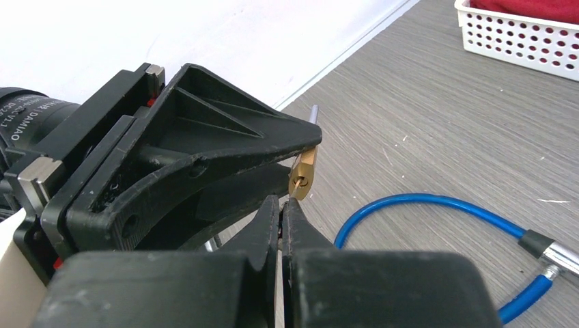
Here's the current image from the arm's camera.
fingertip distance (the silver fitting seen at x=558, y=255):
0.29 metres
